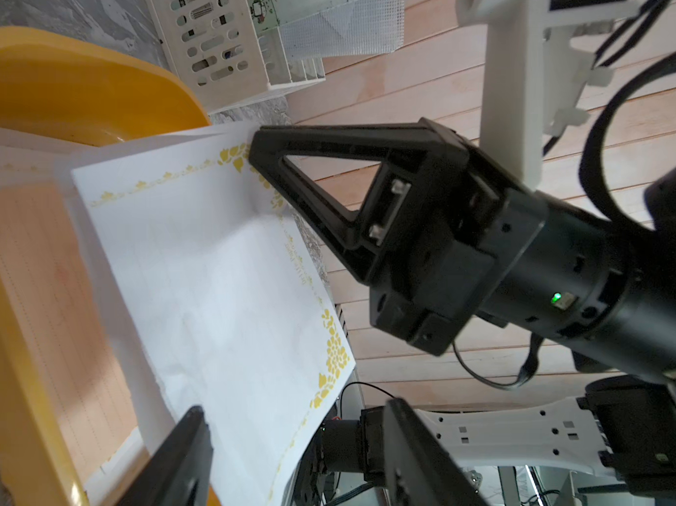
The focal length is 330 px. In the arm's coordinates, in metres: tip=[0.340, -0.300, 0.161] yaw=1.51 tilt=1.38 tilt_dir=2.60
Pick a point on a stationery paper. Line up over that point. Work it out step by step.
Stationery paper: pixel (222, 295)
Where the gripper would land: (158, 422)
Error right in the image ≈ 0.006 m
Error up in the image ≈ 0.042 m
Image right, in the arm's axes = (cos(yaw), sin(yaw)) = (cos(1.51), sin(1.51)) = (0.061, 0.998)
Image up, in the arm's axes = (-sin(yaw), cos(yaw)) = (-0.998, 0.061)
Move = error right × image right + error up × image up = 0.006 × (0.061, 0.998) + 0.042 × (-0.998, 0.061) = (-0.042, 0.009) m
New position = tip + move = (0.340, -0.300) + (-0.042, 0.009) = (0.298, -0.291) m
Length of the move = √((-0.042)² + 0.009²) = 0.043 m
Lined up to begin with (within 0.02 m)? 0.043 ≥ 0.02, so no
